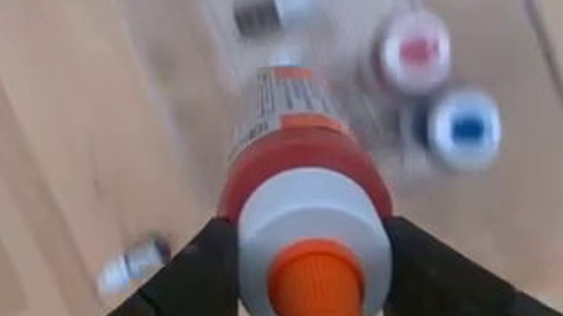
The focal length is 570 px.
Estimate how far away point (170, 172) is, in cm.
35.2
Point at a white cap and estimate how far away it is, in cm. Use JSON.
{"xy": [465, 126], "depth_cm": 23.3}
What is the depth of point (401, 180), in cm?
33.4
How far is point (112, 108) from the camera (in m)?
0.353
